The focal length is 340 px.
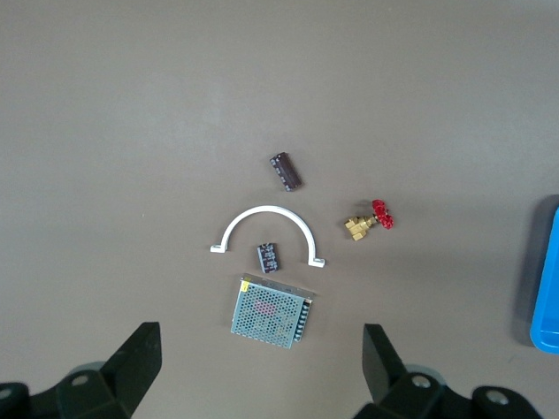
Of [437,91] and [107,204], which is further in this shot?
[107,204]

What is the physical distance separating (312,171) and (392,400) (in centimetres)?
50.8

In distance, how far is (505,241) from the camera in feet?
1.859

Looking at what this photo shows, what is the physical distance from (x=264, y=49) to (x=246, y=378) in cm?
59.5

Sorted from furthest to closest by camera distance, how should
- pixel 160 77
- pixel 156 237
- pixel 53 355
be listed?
1. pixel 53 355
2. pixel 156 237
3. pixel 160 77

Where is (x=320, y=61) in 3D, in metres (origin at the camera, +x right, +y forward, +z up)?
(0.067, 0.561, 0.243)

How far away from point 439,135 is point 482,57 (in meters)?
0.134

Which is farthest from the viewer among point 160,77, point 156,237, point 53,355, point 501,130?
point 53,355

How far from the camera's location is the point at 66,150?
0.628 meters

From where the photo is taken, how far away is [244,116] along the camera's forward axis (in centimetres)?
58.6

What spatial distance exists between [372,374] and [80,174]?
2.146 feet

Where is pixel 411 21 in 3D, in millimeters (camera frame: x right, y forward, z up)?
(209, 539, 297)

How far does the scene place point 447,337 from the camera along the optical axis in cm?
59.8

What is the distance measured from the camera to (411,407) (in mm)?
90

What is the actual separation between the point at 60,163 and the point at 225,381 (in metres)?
0.514

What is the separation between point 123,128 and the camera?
2.007ft

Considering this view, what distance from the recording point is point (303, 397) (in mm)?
641

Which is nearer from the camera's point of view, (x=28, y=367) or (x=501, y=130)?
(x=501, y=130)

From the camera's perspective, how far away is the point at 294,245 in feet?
1.990

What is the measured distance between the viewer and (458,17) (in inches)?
20.90

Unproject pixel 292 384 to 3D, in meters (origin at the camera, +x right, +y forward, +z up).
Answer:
(0.024, 0.641, -0.330)

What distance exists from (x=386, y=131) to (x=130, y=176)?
455mm

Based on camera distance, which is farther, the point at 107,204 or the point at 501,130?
the point at 107,204
